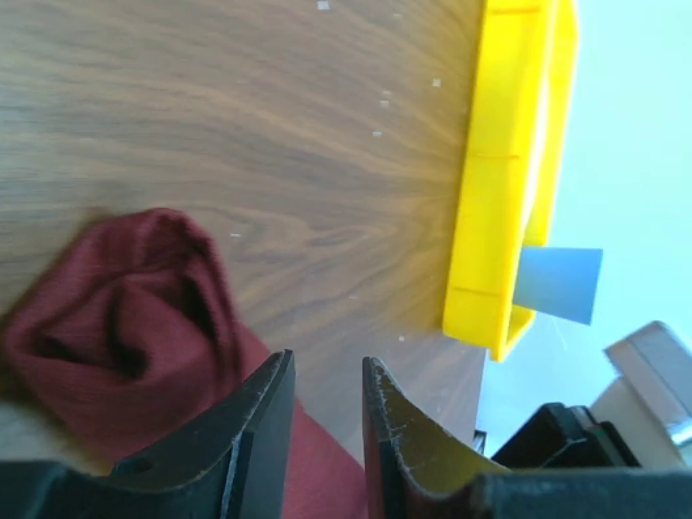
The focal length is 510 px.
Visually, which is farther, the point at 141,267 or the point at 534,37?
the point at 534,37

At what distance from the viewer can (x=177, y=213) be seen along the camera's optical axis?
0.494 ft

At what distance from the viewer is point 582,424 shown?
216 millimetres

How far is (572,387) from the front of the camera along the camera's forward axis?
750mm

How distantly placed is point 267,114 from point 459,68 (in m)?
0.27

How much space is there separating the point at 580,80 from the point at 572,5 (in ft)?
0.59

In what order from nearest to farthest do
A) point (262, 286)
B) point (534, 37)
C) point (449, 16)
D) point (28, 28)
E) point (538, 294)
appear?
point (28, 28), point (262, 286), point (449, 16), point (534, 37), point (538, 294)

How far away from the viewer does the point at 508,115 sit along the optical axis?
0.45 metres

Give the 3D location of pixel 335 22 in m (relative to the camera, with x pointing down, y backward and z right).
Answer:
(-0.112, -0.246, -0.005)

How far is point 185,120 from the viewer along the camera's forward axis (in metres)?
0.17

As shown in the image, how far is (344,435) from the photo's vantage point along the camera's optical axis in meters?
0.33

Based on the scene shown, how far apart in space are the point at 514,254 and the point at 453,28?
7.55 inches

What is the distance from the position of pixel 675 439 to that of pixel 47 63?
21.4 centimetres

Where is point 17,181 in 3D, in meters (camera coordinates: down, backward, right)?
(-0.019, -0.126, -0.081)

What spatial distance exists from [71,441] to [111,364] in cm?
3.7

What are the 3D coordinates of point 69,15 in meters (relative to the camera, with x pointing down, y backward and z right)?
(-0.062, -0.133, -0.070)

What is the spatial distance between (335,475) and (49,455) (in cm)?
14.0

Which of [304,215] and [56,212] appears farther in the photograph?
[304,215]

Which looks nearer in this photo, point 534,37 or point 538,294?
point 534,37

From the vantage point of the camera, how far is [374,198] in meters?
0.31

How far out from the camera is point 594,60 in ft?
2.28

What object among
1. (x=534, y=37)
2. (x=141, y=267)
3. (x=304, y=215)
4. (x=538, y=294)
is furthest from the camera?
(x=538, y=294)

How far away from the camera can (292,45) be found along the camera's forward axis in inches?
8.61
